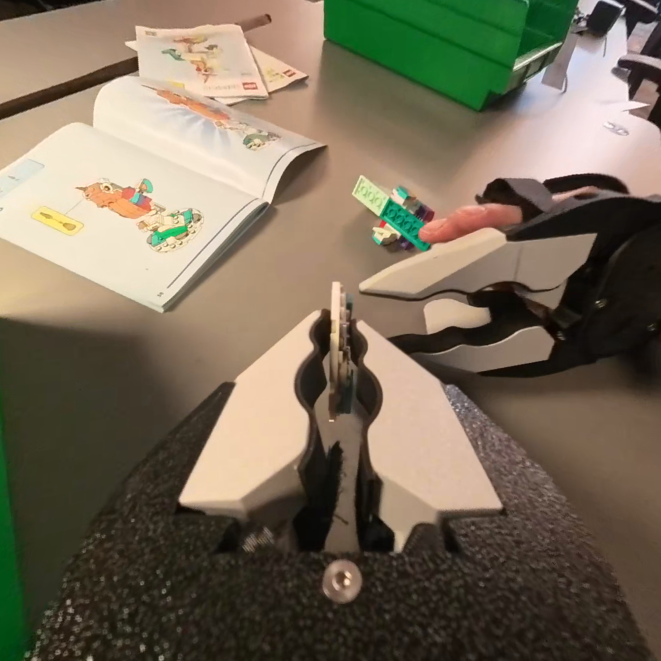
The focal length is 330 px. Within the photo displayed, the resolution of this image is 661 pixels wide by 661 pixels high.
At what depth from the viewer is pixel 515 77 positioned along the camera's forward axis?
1.377 feet

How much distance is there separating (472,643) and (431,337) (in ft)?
0.48

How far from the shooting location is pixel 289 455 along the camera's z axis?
7.2 centimetres

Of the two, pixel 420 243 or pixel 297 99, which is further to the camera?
pixel 297 99

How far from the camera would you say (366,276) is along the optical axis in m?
0.24

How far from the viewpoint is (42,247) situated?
22.1cm

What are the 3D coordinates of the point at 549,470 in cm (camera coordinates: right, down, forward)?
(12.3, 7.9, 17.3)

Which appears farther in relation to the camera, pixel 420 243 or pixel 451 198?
pixel 451 198

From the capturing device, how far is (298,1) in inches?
23.96

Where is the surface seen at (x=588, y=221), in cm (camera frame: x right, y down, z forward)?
(10.9, -4.5, 13.8)

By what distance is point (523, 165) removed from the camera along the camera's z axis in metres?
0.38

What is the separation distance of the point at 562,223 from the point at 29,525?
256 mm

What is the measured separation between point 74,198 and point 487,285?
0.914ft

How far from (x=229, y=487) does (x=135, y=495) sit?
18 millimetres

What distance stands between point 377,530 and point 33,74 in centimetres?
50.3

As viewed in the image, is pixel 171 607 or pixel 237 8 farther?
pixel 237 8

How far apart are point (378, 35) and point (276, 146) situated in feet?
1.02

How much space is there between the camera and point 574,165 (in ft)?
1.28

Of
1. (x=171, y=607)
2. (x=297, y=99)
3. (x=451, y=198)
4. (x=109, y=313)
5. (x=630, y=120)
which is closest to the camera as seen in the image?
(x=171, y=607)

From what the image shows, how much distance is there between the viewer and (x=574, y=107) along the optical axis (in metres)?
0.50

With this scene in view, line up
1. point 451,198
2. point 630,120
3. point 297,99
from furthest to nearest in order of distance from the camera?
point 630,120 > point 297,99 > point 451,198

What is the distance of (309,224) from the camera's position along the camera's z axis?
0.27 m

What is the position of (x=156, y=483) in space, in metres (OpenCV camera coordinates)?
(-0.036, 0.032, 0.067)
